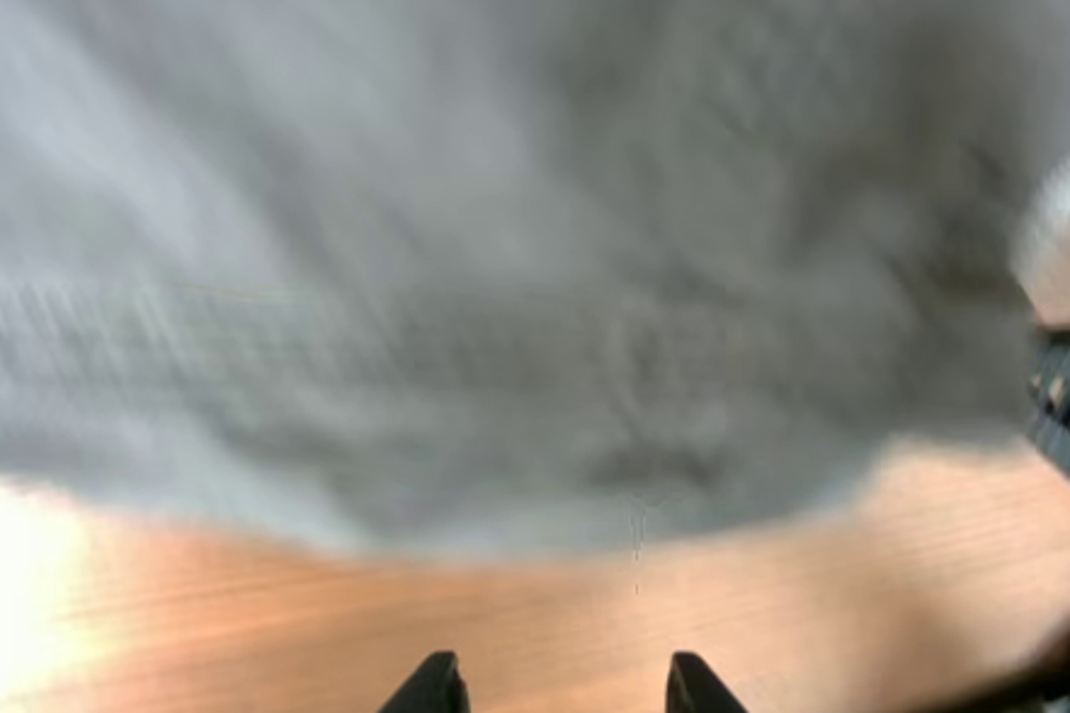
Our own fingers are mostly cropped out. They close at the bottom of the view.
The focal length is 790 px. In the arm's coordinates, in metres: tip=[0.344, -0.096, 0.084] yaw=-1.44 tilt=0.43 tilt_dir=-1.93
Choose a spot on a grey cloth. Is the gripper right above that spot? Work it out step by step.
Grey cloth: at (357, 263)
Where the gripper would land: (396, 309)
Gap right in the image: about -0.006 m
Gap up in the image: about 0.012 m
Image right, in the arm's axes = (cos(yaw), sin(yaw)) = (cos(-1.44), sin(-1.44)) = (0.130, -0.991)
Image up, in the arm's axes = (-sin(yaw), cos(yaw)) = (0.991, 0.130)
Move = gap right * image right + gap up * image up = -0.006 * (0.130, -0.991) + 0.012 * (0.991, 0.130) = (0.011, 0.008) m
Target = tip + move = (0.344, -0.096) + (0.011, 0.008) = (0.355, -0.088) m
Length of the move = sqrt(0.011^2 + 0.008^2) = 0.014 m
Lined up (within 0.02 m)? 0.014 < 0.02, so yes
